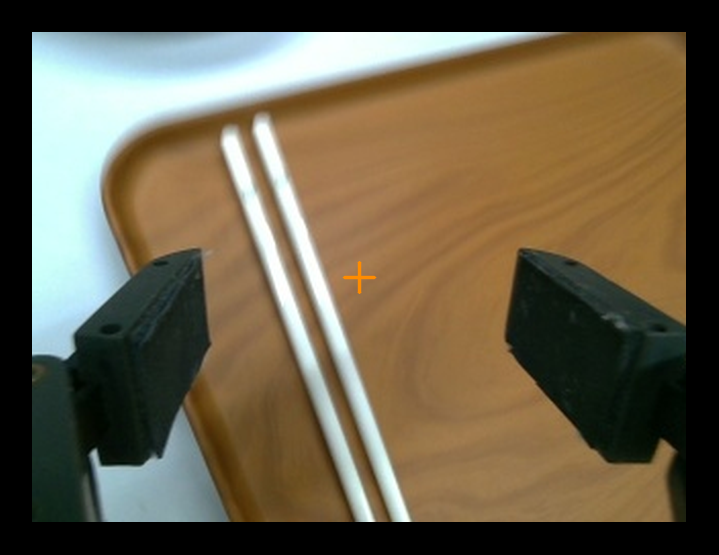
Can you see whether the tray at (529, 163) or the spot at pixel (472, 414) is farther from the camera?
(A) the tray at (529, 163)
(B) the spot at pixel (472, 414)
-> A
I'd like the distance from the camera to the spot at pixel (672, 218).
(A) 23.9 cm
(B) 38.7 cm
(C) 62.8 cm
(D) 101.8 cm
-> A
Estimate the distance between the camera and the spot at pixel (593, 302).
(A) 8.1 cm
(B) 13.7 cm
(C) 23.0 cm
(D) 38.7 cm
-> A
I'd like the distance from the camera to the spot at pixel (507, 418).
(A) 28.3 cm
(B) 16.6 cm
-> B
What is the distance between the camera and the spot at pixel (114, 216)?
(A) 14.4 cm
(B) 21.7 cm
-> A
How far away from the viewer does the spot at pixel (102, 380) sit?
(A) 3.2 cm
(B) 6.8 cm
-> B
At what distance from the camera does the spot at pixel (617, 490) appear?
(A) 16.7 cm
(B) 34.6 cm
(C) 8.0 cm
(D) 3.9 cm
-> A
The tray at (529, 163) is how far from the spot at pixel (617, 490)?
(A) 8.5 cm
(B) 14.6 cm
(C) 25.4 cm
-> B
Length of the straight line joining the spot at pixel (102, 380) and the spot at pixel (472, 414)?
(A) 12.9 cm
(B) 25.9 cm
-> A
